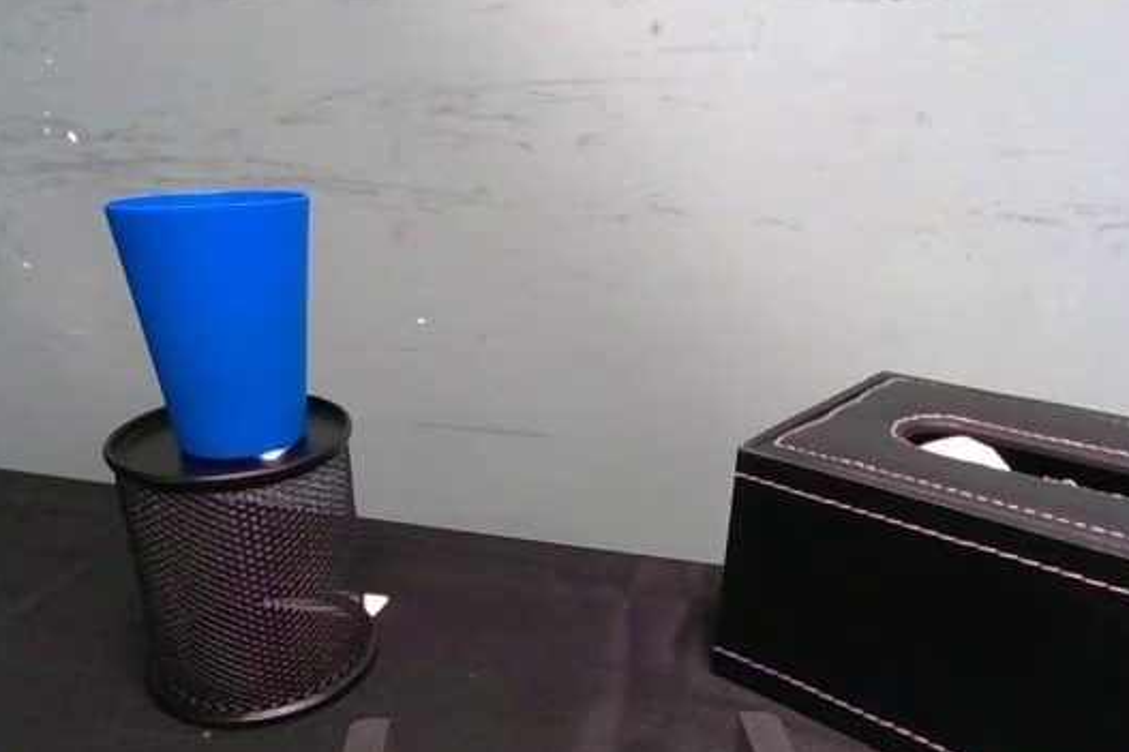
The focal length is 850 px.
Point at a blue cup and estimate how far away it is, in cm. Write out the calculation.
Location: (215, 262)
Edges: (142, 324), (305, 324)
Size in the image = 305 − 142 = 163 px
Actual size ≈ 5.0 cm
Depth = focal length × actual size ÷ size in the image = 850 × 5.0 ÷ 163 = 26.1 cm
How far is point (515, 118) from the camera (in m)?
0.611
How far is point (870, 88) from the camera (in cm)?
53.4
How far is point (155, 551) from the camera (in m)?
0.281
